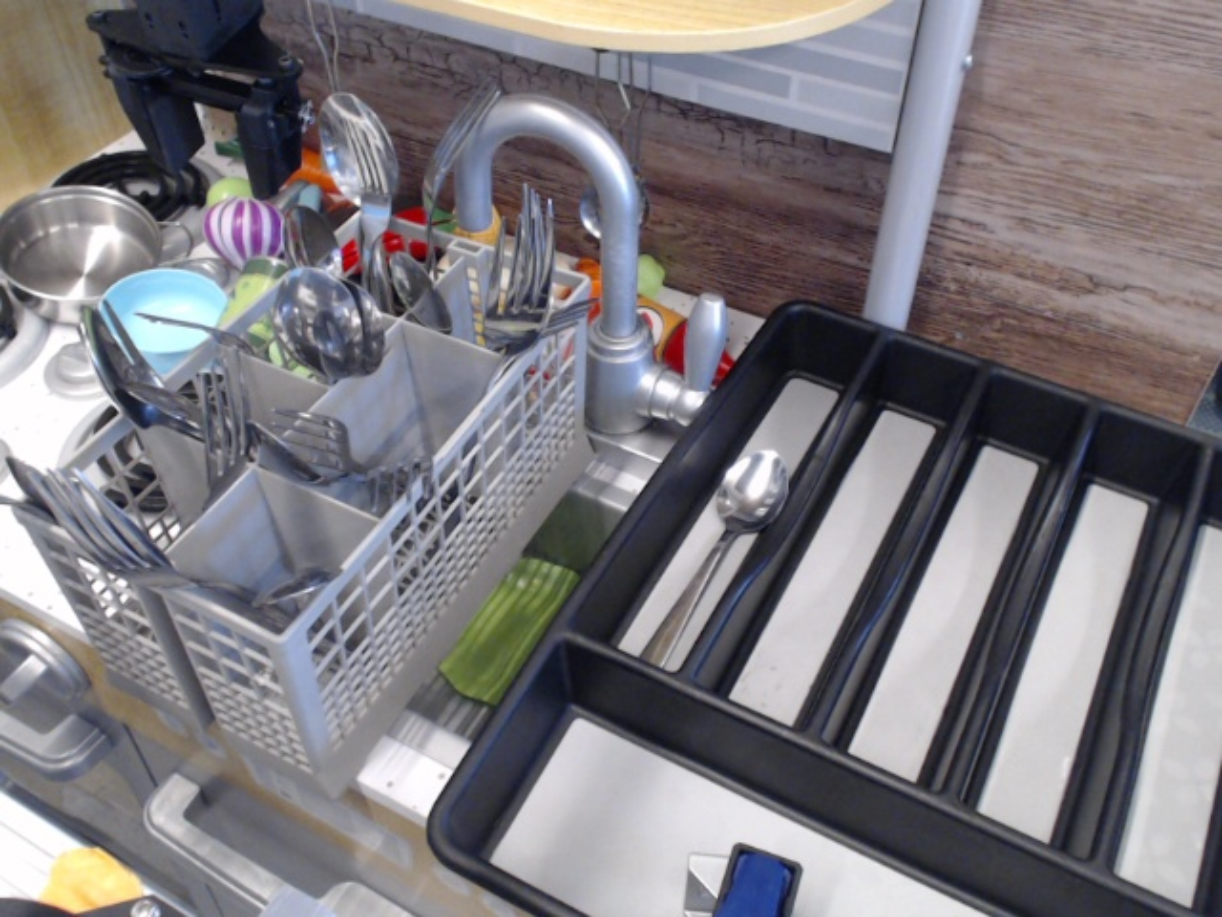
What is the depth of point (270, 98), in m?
0.483
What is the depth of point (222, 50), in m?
0.480
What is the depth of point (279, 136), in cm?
49.8
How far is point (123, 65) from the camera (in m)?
0.498
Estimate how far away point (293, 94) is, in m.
0.481
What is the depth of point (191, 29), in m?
0.463
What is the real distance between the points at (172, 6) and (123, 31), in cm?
4.5
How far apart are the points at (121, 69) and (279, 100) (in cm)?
7.2
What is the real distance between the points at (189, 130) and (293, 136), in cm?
5.8
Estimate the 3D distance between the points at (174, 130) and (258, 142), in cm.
6.3
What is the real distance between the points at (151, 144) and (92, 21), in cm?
5.5
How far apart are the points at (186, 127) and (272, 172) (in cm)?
6.2
